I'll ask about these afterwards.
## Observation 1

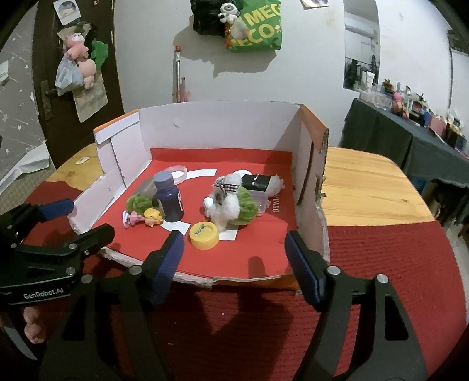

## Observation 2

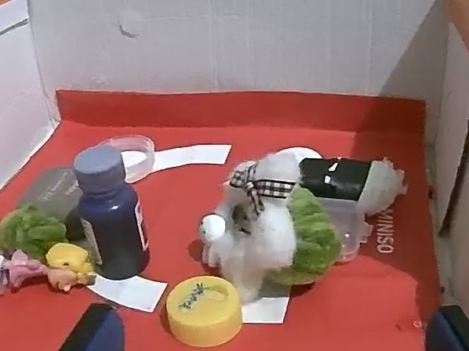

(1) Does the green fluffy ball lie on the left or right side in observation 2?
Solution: right
